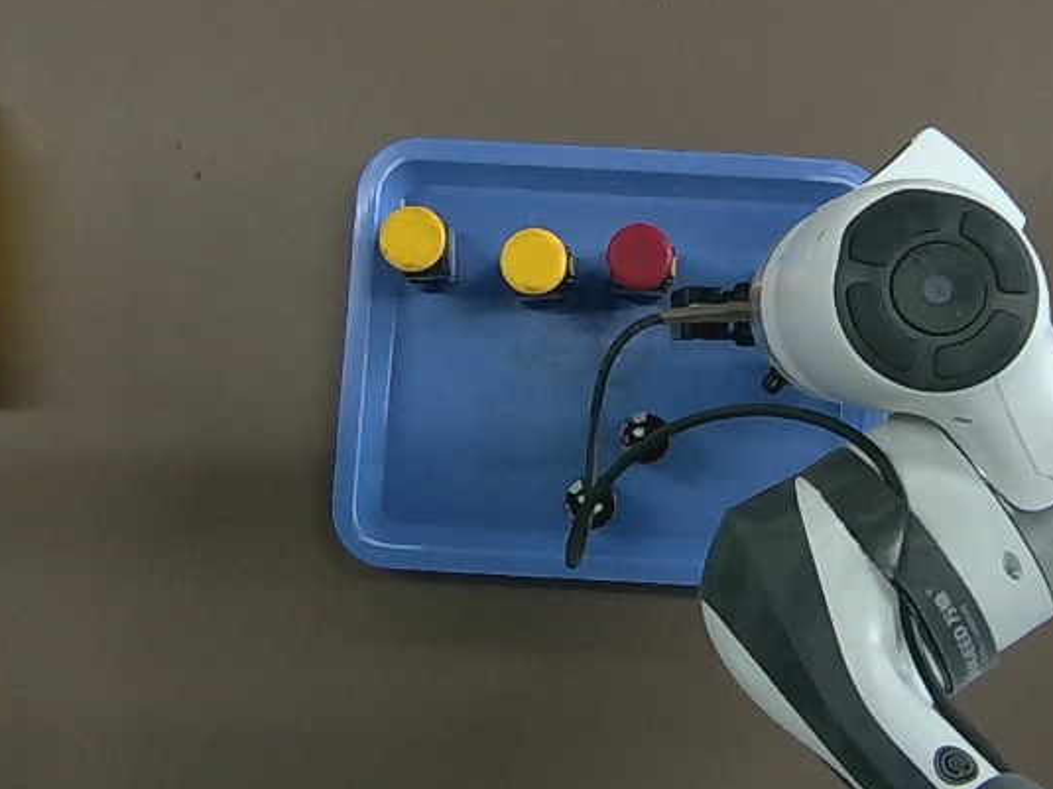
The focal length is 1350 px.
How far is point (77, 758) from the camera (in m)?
0.817
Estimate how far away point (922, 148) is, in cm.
60.5
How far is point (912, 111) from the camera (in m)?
0.875
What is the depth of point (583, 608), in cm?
83.8
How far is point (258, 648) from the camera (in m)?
0.838
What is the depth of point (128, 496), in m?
0.843
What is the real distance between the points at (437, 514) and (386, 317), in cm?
12.7
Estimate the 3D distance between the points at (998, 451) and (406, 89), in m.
0.528
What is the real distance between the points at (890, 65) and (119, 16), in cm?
50.3
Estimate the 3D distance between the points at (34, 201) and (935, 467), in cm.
62.6
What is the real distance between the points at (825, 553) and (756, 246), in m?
0.394
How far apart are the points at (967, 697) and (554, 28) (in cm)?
49.7
